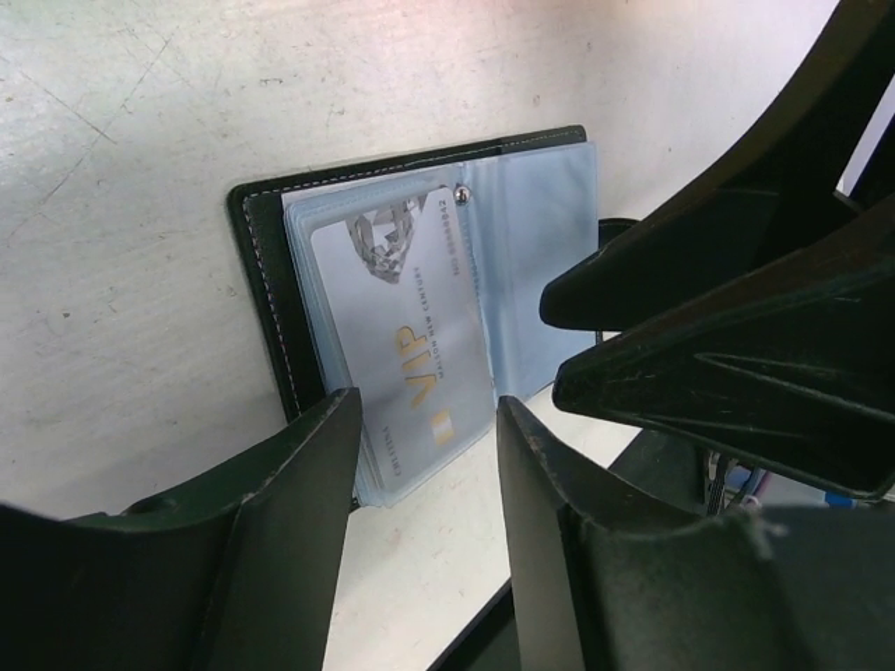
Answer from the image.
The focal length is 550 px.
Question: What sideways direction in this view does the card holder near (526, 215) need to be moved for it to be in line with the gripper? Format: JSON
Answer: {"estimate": "left"}

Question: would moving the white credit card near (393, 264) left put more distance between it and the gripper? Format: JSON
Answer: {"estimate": true}

